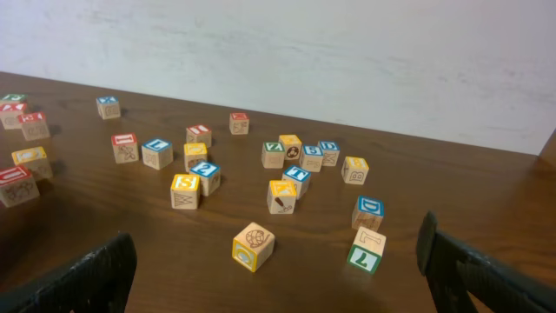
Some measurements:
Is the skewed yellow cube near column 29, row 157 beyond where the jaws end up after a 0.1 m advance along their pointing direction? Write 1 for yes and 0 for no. 1
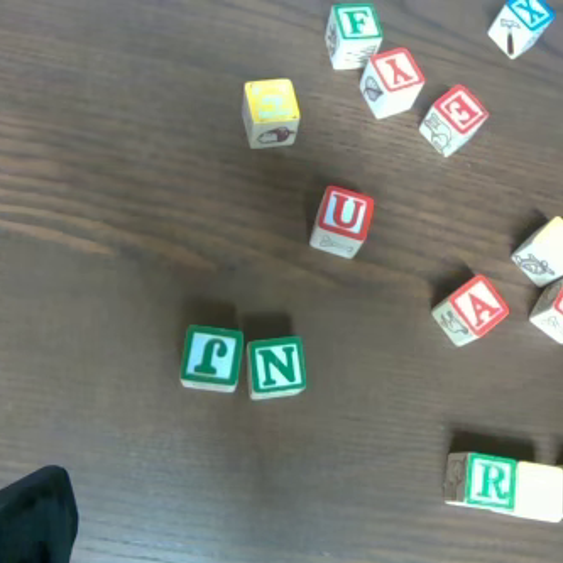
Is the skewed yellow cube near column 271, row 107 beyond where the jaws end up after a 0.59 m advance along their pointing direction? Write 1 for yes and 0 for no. 0
